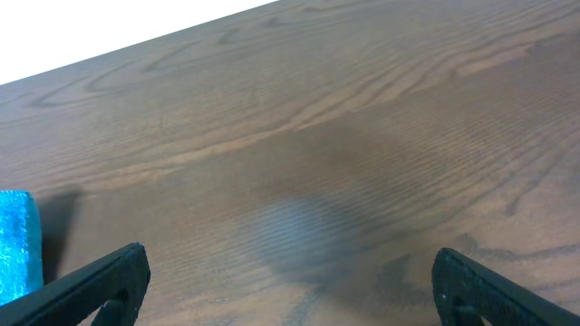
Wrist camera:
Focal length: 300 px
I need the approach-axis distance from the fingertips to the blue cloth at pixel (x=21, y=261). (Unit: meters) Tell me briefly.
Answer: About 0.137 meters, forward only.
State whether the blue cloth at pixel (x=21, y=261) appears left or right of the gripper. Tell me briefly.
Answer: Pretty sure it's left.
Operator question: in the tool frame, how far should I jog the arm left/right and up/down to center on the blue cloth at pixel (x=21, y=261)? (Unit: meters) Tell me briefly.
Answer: Go 0.252 meters left and 0.128 meters down.
